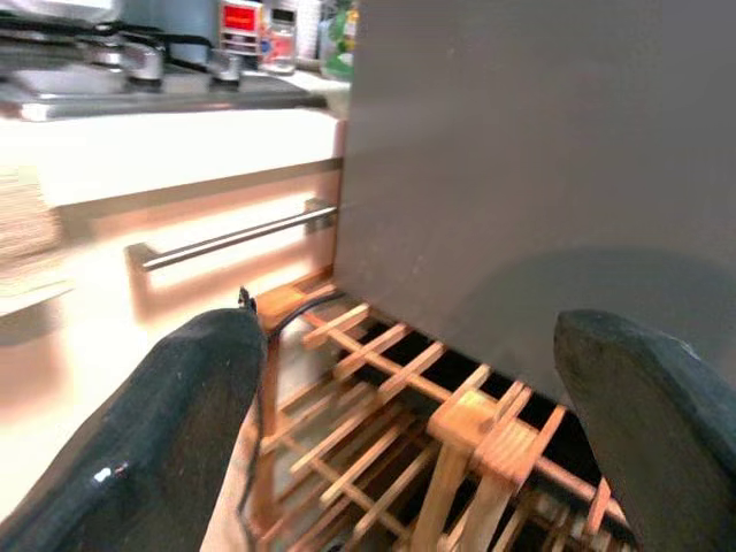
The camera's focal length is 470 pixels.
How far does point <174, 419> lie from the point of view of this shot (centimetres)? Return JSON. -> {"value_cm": 6}
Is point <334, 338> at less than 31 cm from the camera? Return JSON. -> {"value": false}
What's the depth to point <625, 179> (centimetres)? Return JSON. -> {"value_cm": 29}
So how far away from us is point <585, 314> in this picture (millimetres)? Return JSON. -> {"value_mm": 95}
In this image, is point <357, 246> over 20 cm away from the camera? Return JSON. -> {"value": true}
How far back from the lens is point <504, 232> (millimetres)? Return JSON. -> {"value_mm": 349}
